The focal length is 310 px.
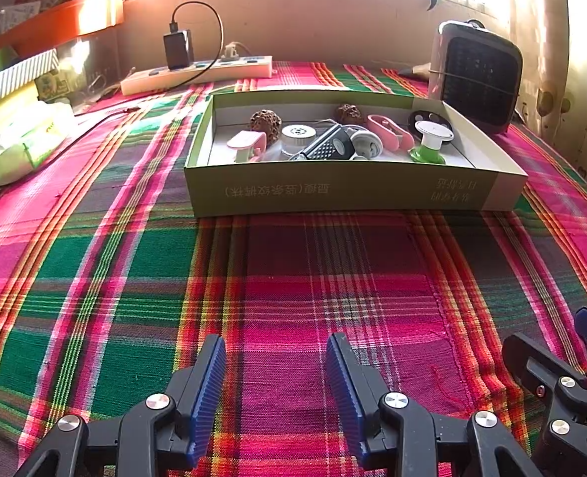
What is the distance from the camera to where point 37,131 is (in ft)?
0.823

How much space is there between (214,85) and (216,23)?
257 millimetres

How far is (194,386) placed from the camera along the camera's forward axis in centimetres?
8.0

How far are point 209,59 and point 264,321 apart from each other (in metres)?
0.635

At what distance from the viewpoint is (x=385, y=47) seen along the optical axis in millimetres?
558

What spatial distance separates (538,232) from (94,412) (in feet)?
1.015

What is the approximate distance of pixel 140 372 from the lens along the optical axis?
0.112 m

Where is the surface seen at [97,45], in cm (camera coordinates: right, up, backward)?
(-38.1, 40.3, -43.7)

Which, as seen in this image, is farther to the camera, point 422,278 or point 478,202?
point 478,202

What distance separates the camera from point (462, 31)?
25.6 cm

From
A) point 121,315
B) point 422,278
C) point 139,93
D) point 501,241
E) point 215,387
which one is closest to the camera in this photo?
point 215,387

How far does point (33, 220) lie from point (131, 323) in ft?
0.527

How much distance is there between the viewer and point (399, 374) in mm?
116

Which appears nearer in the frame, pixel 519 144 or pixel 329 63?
pixel 519 144

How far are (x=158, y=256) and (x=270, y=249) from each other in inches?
2.50

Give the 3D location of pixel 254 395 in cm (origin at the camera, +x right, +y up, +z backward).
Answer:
(-1.5, -6.2, -10.9)

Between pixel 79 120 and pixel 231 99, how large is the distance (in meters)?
0.273

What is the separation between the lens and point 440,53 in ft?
0.937

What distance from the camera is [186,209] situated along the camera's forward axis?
191 mm

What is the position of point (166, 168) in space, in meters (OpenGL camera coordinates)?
(-0.101, 0.058, -0.230)

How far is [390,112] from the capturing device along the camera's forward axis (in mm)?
289

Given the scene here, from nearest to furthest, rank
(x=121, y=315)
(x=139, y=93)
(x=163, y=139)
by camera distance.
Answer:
(x=121, y=315) < (x=163, y=139) < (x=139, y=93)

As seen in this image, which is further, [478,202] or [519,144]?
[519,144]
